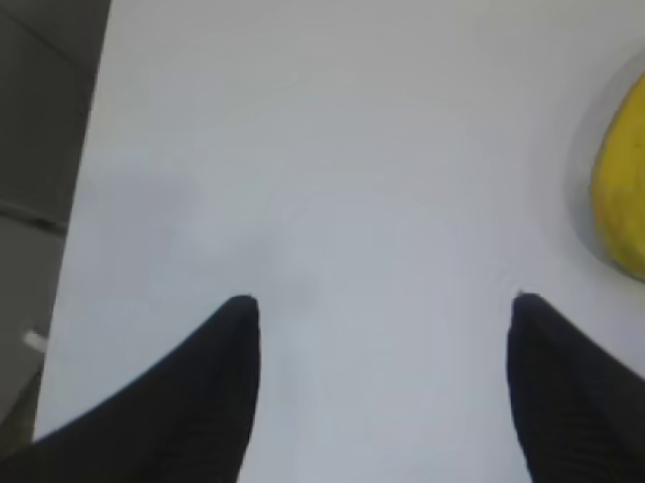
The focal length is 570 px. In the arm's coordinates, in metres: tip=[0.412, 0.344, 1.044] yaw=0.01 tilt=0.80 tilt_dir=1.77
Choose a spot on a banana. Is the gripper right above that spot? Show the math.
Banana: at (632, 233)
Going straight down, the gripper lands at: (458, 404)
Error right in the picture ≈ 0.110 m
Error up in the picture ≈ 0.094 m
Picture right, in the arm's axes = (cos(yaw), sin(yaw)) = (cos(0.01), sin(0.01)) = (1.000, 0.010)
Picture up, in the arm's axes = (-sin(yaw), cos(yaw)) = (-0.010, 1.000)
Move = error right * picture right + error up * picture up = 0.110 * (1.000, 0.010) + 0.094 * (-0.010, 1.000) = (0.109, 0.095) m
New position = tip + move = (0.412, 0.344) + (0.109, 0.095) = (0.521, 0.439) m
Distance to move = sqrt(0.109^2 + 0.095^2) = 0.145 m
Lined up (within 0.02 m)? 0.145 >= 0.02, so no
